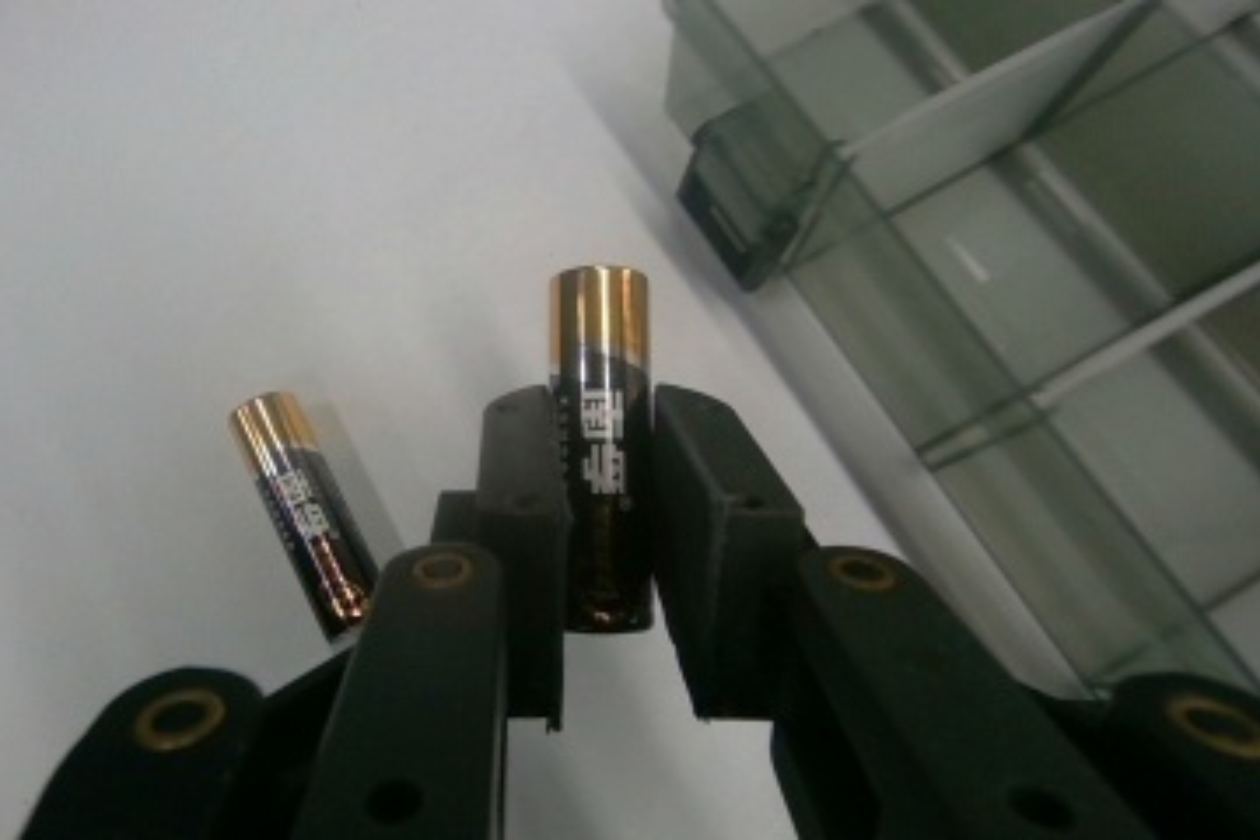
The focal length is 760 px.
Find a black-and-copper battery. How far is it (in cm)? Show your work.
Location: (323, 540)
Endpoints: (279, 528), (339, 500)
Span in the image = sqrt((339 - 279)**2 + (528 - 500)**2) = 66 px
Actual span ~ 1.2 cm
Depth = focal length * actual span / span in the image = 760 * 1.2 / 66 = 13.8 cm
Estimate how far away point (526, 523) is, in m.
0.075
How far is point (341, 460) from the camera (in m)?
0.158
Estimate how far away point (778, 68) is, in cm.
17.4
